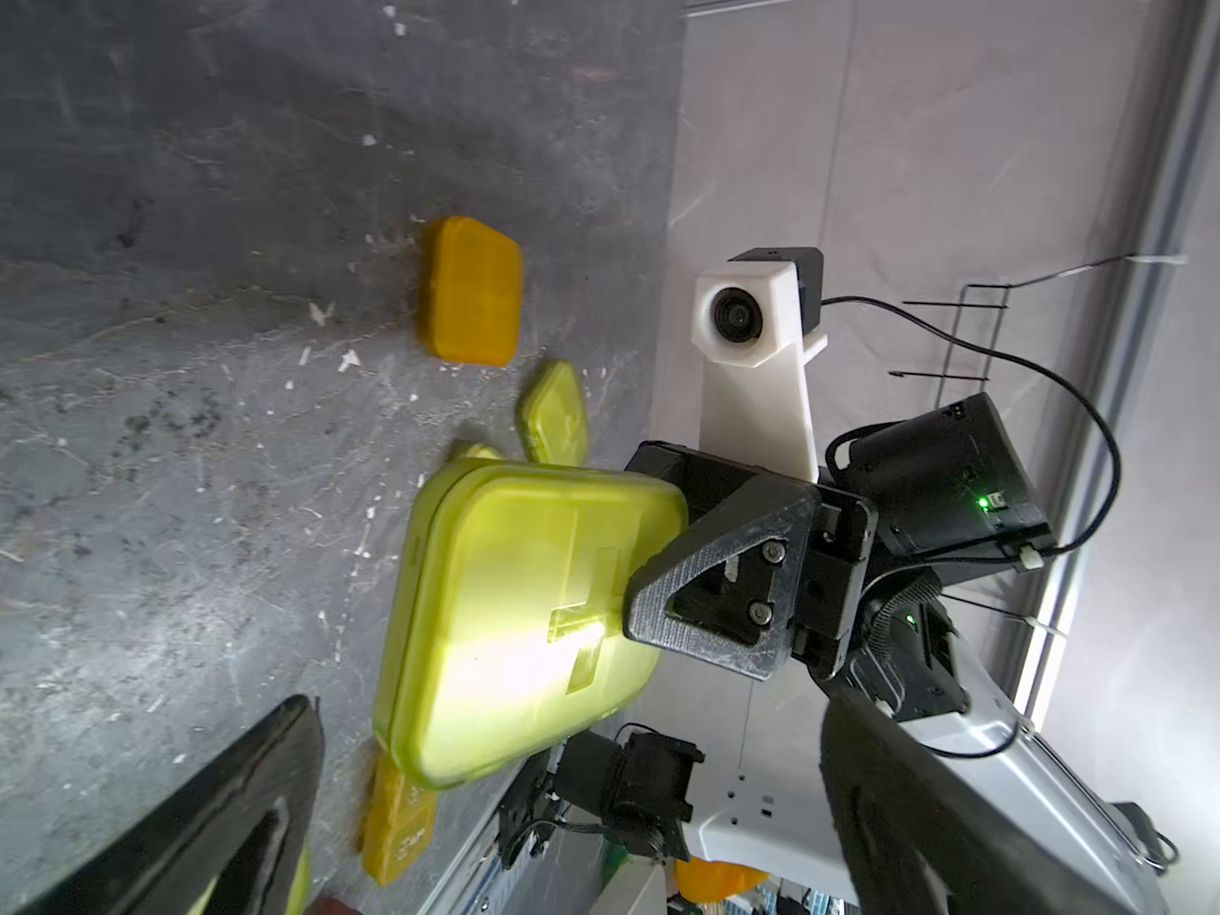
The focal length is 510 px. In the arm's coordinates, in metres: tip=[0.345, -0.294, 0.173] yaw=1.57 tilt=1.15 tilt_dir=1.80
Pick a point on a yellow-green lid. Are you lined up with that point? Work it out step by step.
Yellow-green lid: at (514, 662)
Spot straight below the gripper: (449, 681)
Gap right in the image ≈ 0.015 m
Gap up in the image ≈ -0.003 m
Image right, in the arm's axes = (cos(yaw), sin(yaw)) = (cos(1.57), sin(1.57)) = (0.001, 1.000)
Image up, in the arm's axes = (-sin(yaw), cos(yaw)) = (-1.000, 0.001)
Move = gap right * image right + gap up * image up = 0.015 * (0.001, 1.000) + (-0.003) * (-1.000, 0.001) = (0.003, 0.015) m
Target = tip + move = (0.345, -0.294) + (0.003, 0.015) = (0.348, -0.279) m
Distance to move = sqrt(0.003^2 + 0.015^2) = 0.015 m
Lined up (within 0.02 m)? 0.015 < 0.02, so yes
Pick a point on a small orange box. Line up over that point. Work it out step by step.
Small orange box: at (473, 277)
Spot straight below the gripper: (449, 681)
Gap right in the image ≈ 0.164 m
Gap up in the image ≈ 0.081 m
Image right, in the arm's axes = (cos(yaw), sin(yaw)) = (cos(1.57), sin(1.57)) = (0.001, 1.000)
Image up, in the arm's axes = (-sin(yaw), cos(yaw)) = (-1.000, 0.001)
Move = gap right * image right + gap up * image up = 0.164 * (0.001, 1.000) + 0.081 * (-1.000, 0.001) = (-0.081, 0.164) m
Target = tip + move = (0.345, -0.294) + (-0.081, 0.164) = (0.264, -0.130) m
Distance to move = sqrt((-0.081)^2 + 0.164^2) = 0.183 m
Lined up before moving (within 0.02 m)? 0.183 >= 0.02, so no
